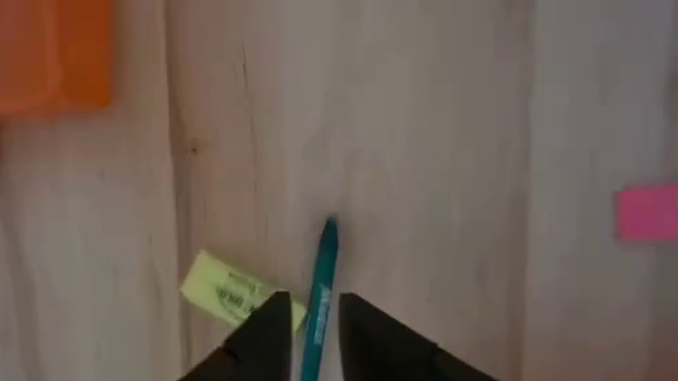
From this camera angle, which side of the yellow eraser at pixel 228,292 should you avoid searching to find the pink eraser at pixel 661,207: right or left?
A: left B: right
Answer: A
To crop this photo so the pink eraser at pixel 661,207 is cut out but the yellow eraser at pixel 228,292 stays in, which side should be trimmed: right or left?
A: right B: left
Answer: A
